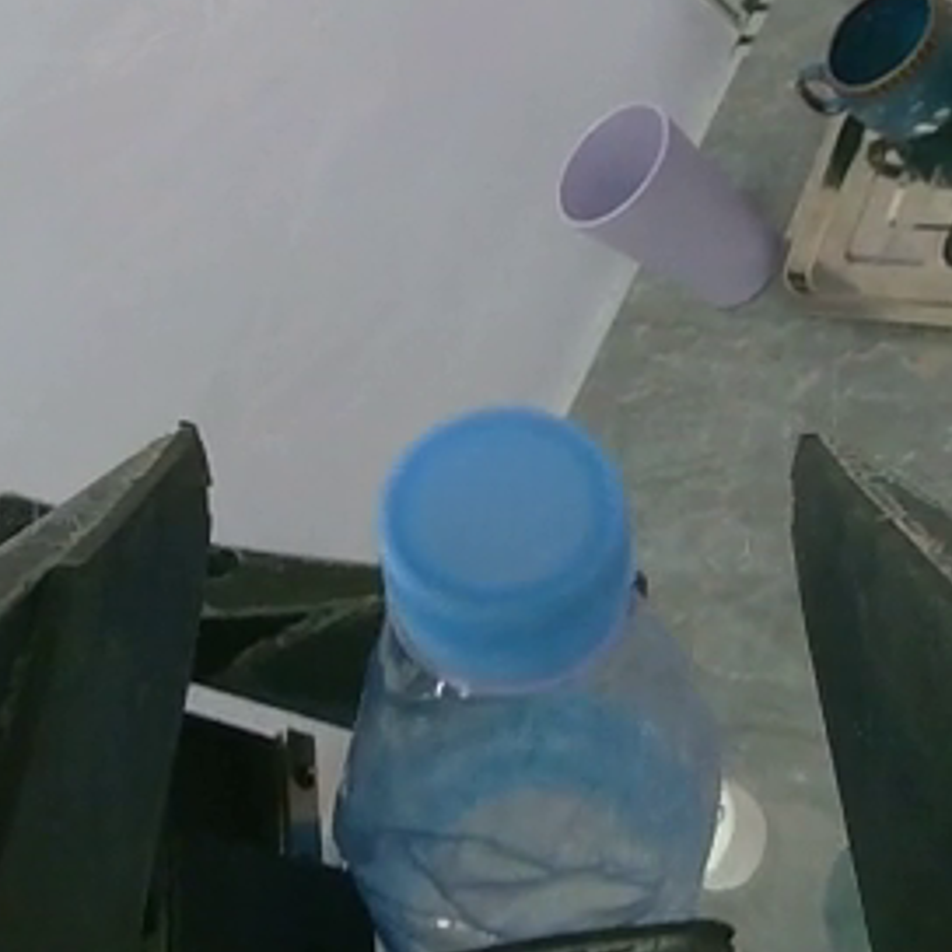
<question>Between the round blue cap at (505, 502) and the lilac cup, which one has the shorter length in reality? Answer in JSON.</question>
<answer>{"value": "round blue cap"}</answer>
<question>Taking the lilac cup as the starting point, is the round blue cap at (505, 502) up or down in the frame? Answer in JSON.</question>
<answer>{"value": "down"}</answer>
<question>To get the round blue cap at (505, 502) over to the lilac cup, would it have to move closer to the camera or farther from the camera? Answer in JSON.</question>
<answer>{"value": "farther"}</answer>
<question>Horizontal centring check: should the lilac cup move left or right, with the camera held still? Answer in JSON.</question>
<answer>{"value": "left"}</answer>
